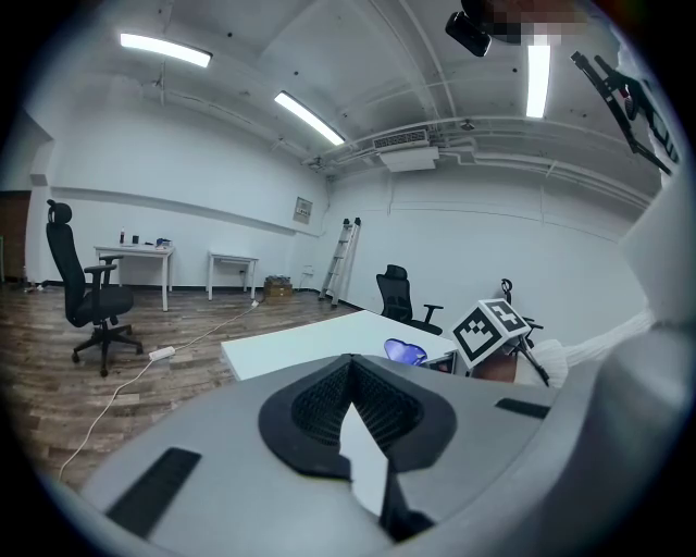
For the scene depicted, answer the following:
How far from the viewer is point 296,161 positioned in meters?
3.002

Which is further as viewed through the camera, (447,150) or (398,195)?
(398,195)

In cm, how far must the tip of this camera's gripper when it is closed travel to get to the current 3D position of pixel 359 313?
59.7

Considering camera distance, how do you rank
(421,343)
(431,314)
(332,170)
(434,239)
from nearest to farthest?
1. (421,343)
2. (431,314)
3. (434,239)
4. (332,170)

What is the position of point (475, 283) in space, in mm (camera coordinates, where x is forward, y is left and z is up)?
(2004, -1817, -91)

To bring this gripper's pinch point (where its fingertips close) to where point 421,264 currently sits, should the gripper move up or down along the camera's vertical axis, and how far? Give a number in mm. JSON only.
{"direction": "up", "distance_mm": 250}

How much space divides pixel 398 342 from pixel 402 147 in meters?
2.758

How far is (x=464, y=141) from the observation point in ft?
5.208

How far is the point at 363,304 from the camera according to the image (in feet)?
10.263

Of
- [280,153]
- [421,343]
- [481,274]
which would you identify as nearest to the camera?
[421,343]

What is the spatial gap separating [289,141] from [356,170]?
1534 millimetres

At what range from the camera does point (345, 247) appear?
335.0 cm

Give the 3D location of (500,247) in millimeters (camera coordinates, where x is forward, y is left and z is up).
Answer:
(1794, -2130, 415)

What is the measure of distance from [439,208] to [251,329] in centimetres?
315.9

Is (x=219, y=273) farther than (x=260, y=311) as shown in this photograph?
Yes

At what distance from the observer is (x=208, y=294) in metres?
2.220

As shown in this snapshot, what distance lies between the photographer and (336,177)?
363.8 centimetres

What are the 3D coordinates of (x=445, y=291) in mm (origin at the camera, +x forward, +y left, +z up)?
(2270, -1463, -211)

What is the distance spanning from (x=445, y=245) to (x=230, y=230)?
359.5cm

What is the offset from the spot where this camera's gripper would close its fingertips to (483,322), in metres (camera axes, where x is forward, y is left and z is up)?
(0.059, -0.162, -0.004)

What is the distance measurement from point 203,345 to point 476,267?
3.330m

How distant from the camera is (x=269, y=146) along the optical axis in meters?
2.486

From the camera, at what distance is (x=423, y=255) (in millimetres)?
2498

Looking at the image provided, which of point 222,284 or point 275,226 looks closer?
point 222,284

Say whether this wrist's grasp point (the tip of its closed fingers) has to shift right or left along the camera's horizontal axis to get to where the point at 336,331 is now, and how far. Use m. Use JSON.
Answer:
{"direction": "left", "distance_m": 0.045}

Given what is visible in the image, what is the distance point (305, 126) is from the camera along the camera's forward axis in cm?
225.0

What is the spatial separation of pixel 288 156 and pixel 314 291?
3114 millimetres
